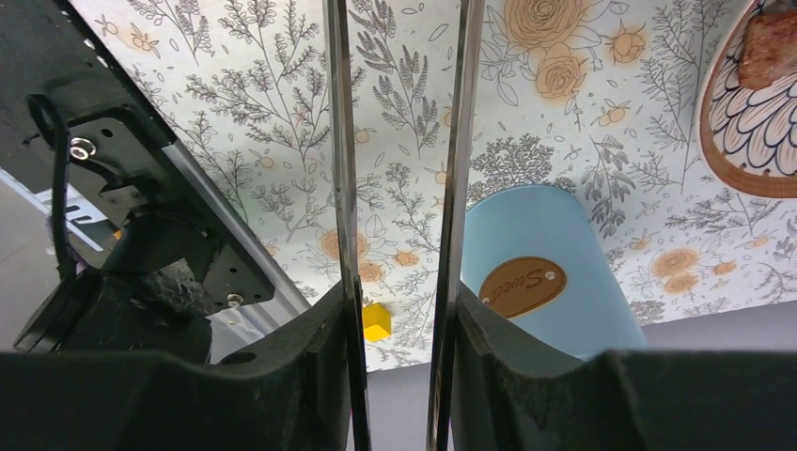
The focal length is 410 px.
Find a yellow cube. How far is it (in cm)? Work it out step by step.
Location: (377, 324)
Edge pixels: (375, 303), (379, 339)
Apparent size = √((379 - 375)² + (339 - 303)²) = 36 px
True size ≈ 3.5 cm
Depth = focal length · true size / apparent size = 410 · 3.5 / 36 = 39.9 cm
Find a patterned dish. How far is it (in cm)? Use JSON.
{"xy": [745, 117], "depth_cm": 25.2}
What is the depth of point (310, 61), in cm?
23.1
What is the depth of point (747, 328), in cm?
44.5
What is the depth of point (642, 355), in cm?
3.4
